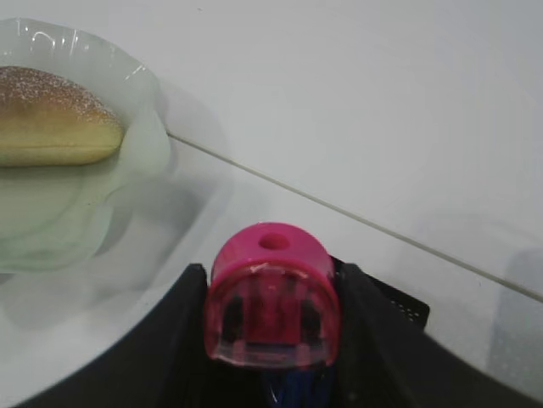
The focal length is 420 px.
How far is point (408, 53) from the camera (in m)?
0.431
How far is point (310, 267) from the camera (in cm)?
10.5
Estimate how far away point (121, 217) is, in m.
0.286
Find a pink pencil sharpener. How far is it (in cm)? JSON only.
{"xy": [271, 297], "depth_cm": 10.7}
